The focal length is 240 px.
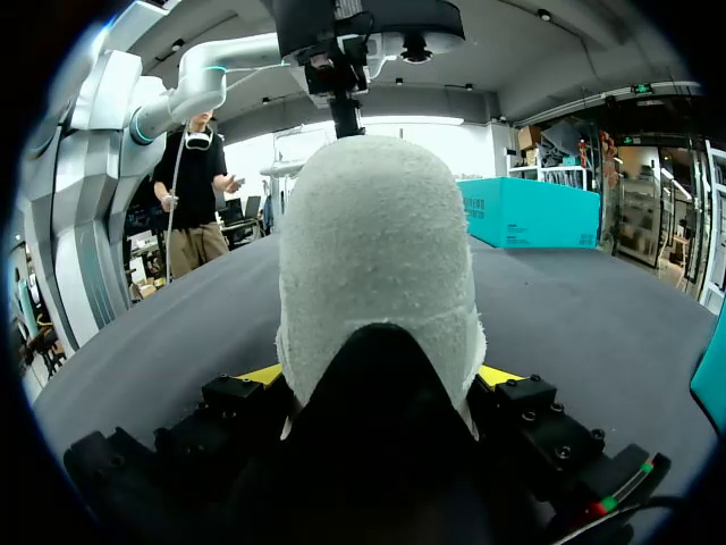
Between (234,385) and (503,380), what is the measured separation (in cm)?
10.1

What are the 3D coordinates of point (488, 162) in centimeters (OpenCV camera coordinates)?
(226.8, -246.0, 424.9)

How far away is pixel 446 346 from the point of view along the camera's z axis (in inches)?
2.43

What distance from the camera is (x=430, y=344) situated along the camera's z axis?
0.197 ft

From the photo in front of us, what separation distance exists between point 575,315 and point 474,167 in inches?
198.37

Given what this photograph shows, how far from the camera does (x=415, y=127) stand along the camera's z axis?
412.7cm

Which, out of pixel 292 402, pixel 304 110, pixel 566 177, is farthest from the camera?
pixel 304 110

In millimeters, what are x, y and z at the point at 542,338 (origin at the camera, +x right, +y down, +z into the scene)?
(126, 46, 151)

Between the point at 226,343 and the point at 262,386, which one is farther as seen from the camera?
the point at 226,343

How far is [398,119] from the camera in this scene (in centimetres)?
408.2

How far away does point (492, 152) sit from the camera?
13.533 feet

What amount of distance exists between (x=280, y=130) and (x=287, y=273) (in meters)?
5.519

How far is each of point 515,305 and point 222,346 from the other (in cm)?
27.0

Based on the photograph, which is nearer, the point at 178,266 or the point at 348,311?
the point at 348,311

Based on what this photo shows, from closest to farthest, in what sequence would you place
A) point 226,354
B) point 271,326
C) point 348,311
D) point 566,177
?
point 348,311 → point 226,354 → point 271,326 → point 566,177

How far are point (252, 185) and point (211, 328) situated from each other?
516.5 centimetres

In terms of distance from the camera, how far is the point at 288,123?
4010 mm

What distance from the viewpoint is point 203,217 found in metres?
1.043

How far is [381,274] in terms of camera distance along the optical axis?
0.057 metres

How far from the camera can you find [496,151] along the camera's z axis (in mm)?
4119

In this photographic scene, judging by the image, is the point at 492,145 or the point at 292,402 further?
the point at 492,145

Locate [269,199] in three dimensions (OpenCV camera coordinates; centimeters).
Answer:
(-105.9, -76.1, 200.3)

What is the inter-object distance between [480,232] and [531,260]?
0.180 meters
